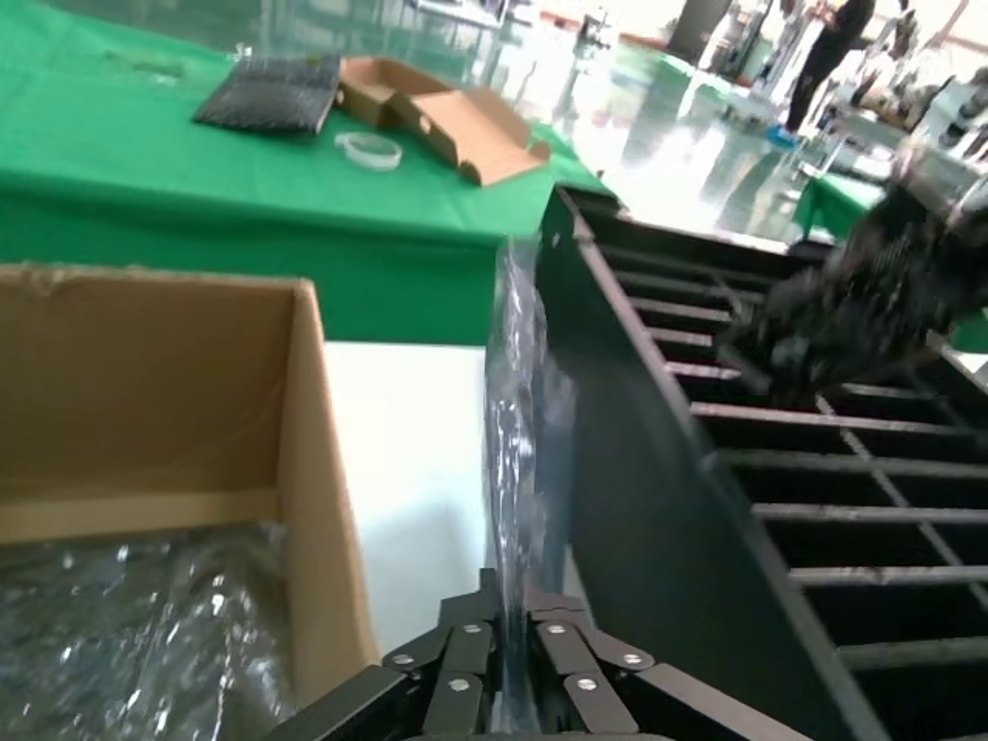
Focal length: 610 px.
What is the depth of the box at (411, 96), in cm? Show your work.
Actual span: about 40.8 cm
Edges: (344, 59), (537, 167)
Apparent span = sqrt((537 - 344)^2 + (167 - 59)^2) = 221 px
Depth = focal length * actual span / apparent span = 610 * 40.8 / 221 = 112.6 cm
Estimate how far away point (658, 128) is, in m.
5.090
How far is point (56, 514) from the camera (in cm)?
32.9
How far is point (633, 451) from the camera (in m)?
0.356
